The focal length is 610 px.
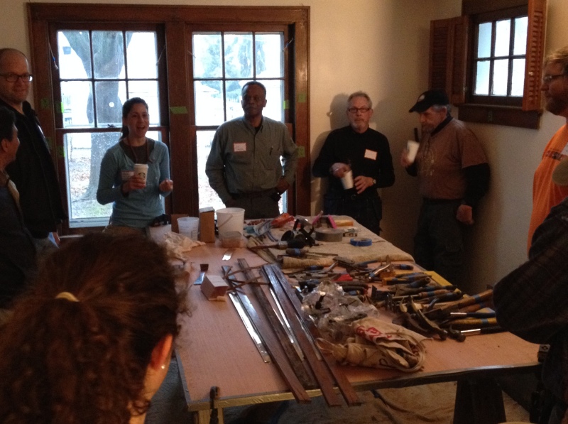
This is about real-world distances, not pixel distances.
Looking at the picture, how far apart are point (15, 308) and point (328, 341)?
1167mm

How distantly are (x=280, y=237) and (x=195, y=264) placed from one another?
0.57 metres

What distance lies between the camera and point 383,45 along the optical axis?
16.0ft

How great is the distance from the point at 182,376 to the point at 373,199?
3.12 m

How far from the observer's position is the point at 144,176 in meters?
3.31

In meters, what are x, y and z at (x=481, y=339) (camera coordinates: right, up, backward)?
(0.64, -0.42, -1.99)

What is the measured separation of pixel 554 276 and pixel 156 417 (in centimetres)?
221

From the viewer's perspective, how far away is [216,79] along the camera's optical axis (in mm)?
4699

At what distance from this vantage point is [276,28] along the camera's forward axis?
4730 millimetres

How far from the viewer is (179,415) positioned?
3.07 meters

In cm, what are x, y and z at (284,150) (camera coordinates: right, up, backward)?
(0, 46, -451)

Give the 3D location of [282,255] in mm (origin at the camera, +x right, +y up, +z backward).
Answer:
(-5, -204, -2877)

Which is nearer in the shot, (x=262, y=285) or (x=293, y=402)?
(x=262, y=285)

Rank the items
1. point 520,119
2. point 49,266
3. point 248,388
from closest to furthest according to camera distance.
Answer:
1. point 49,266
2. point 248,388
3. point 520,119

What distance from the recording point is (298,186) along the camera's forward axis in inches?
193

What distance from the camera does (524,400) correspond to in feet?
9.84

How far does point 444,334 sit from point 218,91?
3.22m

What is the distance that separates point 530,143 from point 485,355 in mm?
2284

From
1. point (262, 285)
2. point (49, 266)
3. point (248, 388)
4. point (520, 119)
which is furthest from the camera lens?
point (520, 119)

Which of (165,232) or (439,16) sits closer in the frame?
(165,232)

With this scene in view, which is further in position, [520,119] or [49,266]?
[520,119]

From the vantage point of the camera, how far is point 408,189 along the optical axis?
5090 millimetres

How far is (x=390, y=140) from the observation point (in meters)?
5.00
